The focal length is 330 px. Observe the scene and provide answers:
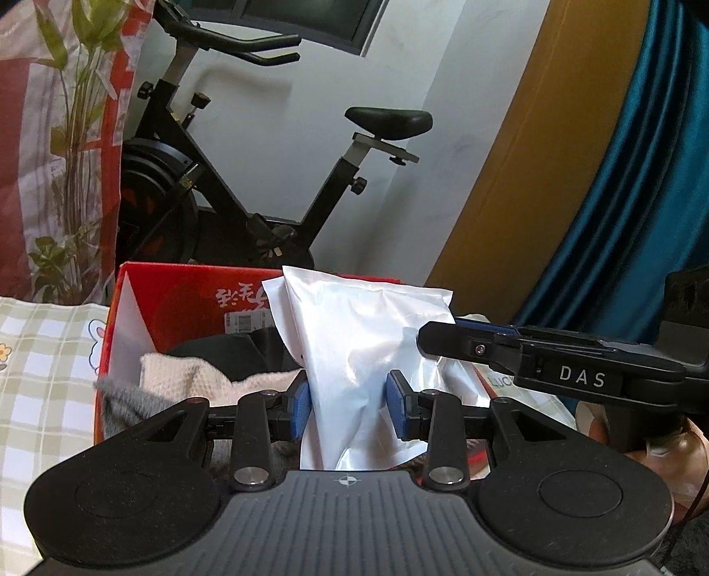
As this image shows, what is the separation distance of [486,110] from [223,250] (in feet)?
2.982

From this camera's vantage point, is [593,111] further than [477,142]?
No

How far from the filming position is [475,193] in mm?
710

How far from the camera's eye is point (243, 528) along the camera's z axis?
4.5cm

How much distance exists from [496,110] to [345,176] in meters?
0.464

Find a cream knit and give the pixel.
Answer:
(177,377)

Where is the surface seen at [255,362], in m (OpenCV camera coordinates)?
(-0.076, 0.052, 0.263)

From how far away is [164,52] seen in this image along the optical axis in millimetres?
676

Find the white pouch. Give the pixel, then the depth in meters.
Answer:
[355, 355], 0.158 meters

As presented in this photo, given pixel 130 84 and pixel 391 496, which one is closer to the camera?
pixel 391 496

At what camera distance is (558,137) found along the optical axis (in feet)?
1.917

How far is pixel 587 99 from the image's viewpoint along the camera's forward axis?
52.4 centimetres

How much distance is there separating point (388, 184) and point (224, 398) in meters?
1.178

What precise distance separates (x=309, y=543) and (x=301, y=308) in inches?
4.90

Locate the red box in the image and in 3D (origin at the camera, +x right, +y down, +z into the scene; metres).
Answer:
(177, 297), at (-0.160, -0.002, 0.283)

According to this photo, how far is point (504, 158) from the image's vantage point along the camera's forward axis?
62.4 centimetres

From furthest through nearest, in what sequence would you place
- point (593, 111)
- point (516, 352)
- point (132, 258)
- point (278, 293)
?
point (132, 258), point (593, 111), point (278, 293), point (516, 352)

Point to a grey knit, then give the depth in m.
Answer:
(120,399), 0.123 m

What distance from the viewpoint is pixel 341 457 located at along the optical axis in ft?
0.465

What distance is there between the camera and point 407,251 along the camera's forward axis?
3.422ft

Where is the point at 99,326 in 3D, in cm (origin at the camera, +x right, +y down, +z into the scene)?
(-30.5, 3.3, 32.3)
